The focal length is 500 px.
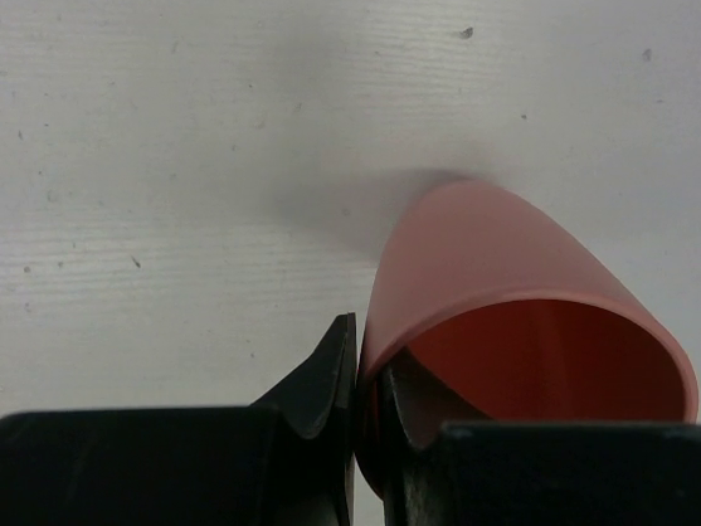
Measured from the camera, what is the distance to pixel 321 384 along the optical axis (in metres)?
0.09

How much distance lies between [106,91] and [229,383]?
5.32 inches

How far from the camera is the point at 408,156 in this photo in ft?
0.67

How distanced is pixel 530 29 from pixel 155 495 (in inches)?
8.11

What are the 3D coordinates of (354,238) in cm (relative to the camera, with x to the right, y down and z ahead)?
(0.2, -1.1, 21.4)

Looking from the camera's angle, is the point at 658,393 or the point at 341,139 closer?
the point at 658,393

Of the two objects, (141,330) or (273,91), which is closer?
(273,91)

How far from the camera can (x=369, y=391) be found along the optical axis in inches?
4.20

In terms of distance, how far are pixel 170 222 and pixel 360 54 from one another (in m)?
0.10

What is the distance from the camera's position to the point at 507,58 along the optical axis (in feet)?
0.63

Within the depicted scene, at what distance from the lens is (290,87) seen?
0.19 m

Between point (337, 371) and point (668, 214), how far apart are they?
0.20 metres

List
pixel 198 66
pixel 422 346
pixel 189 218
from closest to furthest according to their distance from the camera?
pixel 422 346, pixel 198 66, pixel 189 218

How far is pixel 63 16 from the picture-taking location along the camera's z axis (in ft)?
0.57

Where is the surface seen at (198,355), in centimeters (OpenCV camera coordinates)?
(-6.9, 4.2, 22.9)

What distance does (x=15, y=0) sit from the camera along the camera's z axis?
0.563ft

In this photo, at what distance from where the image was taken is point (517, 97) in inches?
7.76

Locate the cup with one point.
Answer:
[499, 262]
